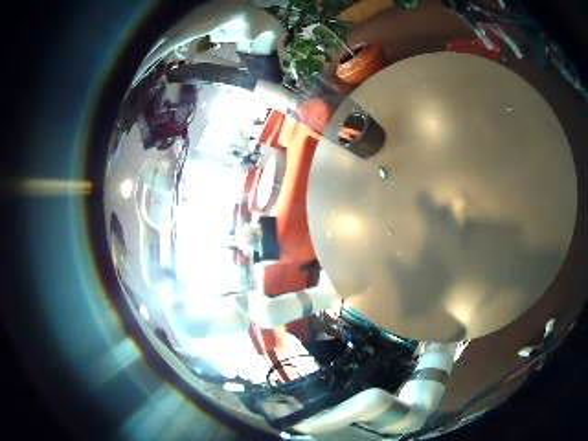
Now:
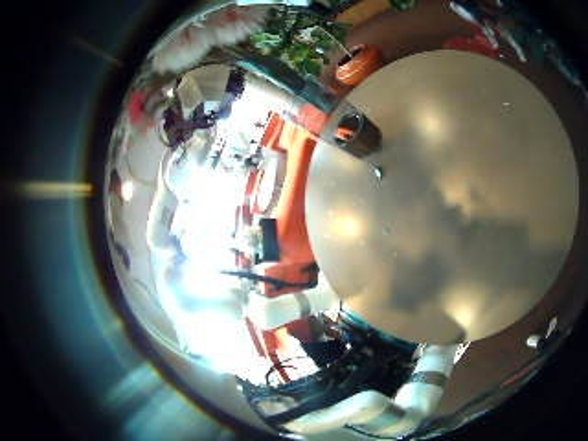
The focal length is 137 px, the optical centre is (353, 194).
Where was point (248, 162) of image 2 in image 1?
[247, 159]
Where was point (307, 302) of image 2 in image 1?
[309, 301]
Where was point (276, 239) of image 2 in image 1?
[276, 238]
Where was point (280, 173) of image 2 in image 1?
[279, 171]
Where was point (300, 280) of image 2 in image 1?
[300, 278]
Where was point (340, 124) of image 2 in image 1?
[345, 123]
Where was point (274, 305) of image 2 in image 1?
[275, 304]
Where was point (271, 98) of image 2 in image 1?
[270, 95]
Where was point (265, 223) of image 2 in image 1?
[264, 221]
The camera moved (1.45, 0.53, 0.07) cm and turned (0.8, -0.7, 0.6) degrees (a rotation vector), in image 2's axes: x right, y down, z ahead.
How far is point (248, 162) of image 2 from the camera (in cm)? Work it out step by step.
Same point in image 1: (247, 159)
Lens distortion: too large to triangulate
Estimated depth ≈ 422.5 cm
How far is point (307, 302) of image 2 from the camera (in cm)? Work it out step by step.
Same point in image 1: (309, 301)
Lens distortion: too large to triangulate
Estimated depth ≈ 37.6 cm
